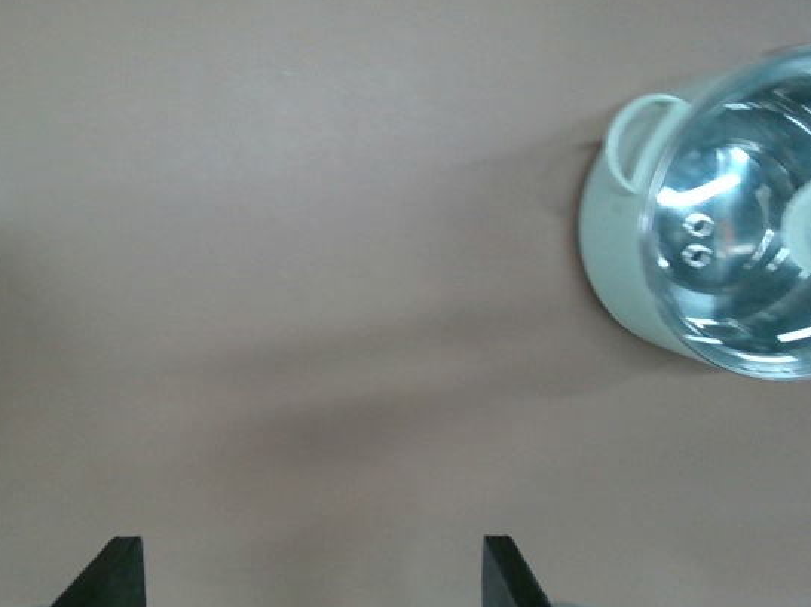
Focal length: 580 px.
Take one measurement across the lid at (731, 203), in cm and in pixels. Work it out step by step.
Physical size ≈ 21.0 cm
Opposite edges: (731, 76), (731, 368)
Size in the image = 368 - 76 = 292 px
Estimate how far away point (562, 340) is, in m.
0.57
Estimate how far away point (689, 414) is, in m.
0.59
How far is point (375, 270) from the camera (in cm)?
55.3
